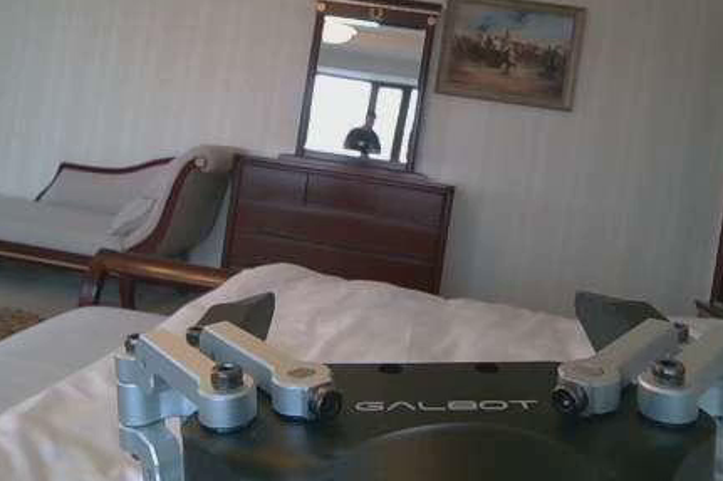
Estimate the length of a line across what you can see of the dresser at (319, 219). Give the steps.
Real size ≈ 109.3 cm
Edges: (230, 209), (447, 235)
Size in the image = sqrt((447 - 230)^2 + (235 - 209)^2) = 219 px
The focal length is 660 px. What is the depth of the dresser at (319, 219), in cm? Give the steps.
Depth = focal length * real size / size in the image = 660 * 109.3 / 219 = 329.4 cm
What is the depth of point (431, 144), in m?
3.72
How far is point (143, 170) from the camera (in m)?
3.69
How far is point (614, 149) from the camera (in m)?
3.66
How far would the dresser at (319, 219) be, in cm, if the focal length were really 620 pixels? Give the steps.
Depth = focal length * real size / size in the image = 620 * 109.3 / 219 = 309.4 cm
